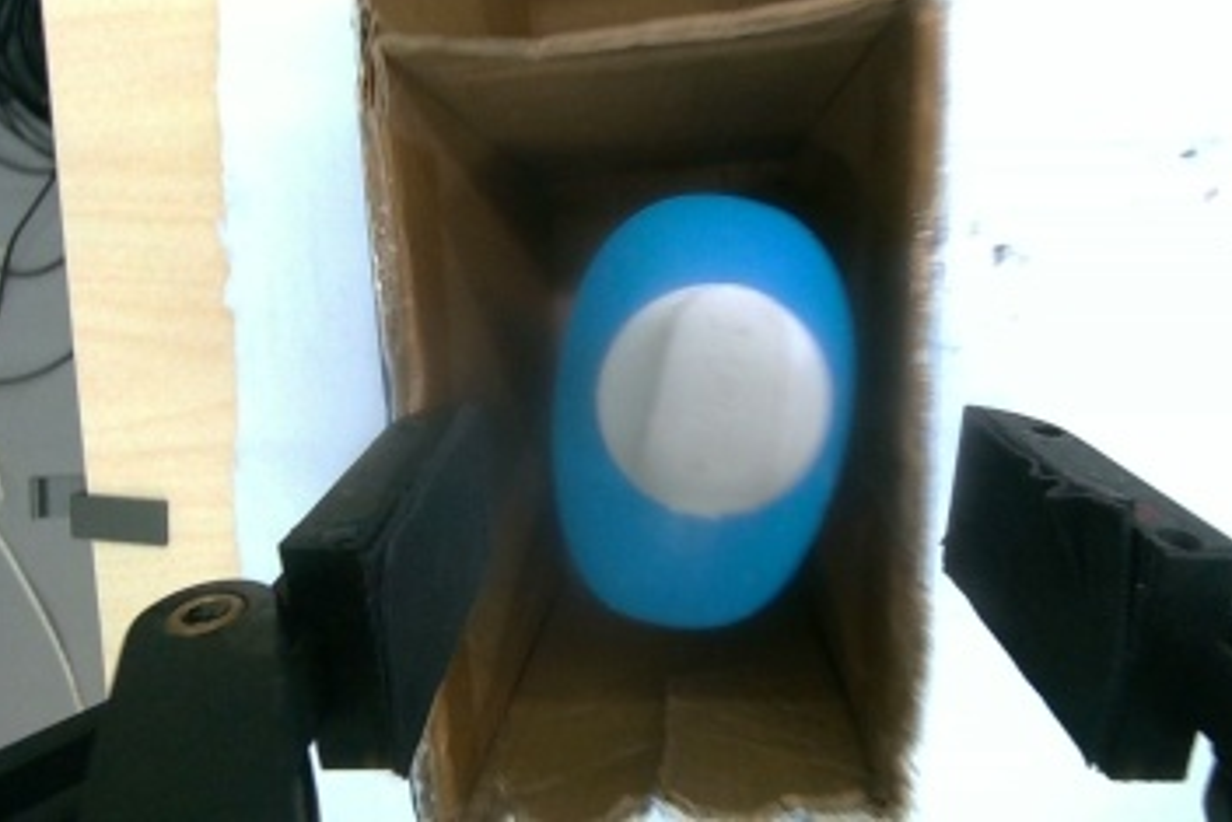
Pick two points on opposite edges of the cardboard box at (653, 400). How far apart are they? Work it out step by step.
Actual span: about 9.5 cm
Edge pixels: (397, 400), (922, 400)
Span in the image = 922 - 397 = 525 px
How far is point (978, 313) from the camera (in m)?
0.292
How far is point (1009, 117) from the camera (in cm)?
28.3
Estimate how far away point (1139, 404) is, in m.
0.292
